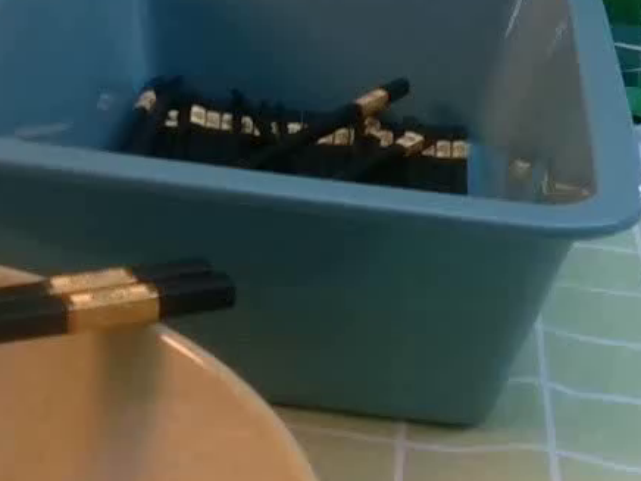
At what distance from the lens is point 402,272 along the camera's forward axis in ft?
1.245

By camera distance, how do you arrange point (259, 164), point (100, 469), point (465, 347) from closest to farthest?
point (100, 469)
point (465, 347)
point (259, 164)

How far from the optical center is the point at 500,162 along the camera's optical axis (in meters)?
0.578

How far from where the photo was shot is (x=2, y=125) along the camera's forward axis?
1.547ft

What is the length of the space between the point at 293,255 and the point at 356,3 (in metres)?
0.247

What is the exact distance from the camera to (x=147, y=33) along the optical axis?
616mm

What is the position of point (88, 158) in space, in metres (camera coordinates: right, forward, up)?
(-0.063, 0.371, 0.022)

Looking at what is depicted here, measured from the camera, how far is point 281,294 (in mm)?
392

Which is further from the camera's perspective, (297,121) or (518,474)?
(297,121)

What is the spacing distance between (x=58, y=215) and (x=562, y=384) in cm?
18.0

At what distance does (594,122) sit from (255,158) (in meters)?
0.175

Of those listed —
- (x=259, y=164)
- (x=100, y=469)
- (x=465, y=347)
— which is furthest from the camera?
(x=259, y=164)

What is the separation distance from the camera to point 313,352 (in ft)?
1.336

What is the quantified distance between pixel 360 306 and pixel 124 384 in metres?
0.114

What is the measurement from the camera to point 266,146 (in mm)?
579

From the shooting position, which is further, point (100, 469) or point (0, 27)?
point (0, 27)

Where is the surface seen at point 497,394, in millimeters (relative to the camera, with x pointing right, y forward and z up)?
(56, 416, -49)

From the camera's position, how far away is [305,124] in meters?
0.597

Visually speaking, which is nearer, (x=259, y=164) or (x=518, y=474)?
(x=518, y=474)

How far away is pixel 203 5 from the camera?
60.9 centimetres

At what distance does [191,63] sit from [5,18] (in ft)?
0.484

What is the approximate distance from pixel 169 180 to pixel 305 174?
19.8 cm

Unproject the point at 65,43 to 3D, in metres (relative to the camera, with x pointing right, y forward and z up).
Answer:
(-0.100, 0.542, 0.077)
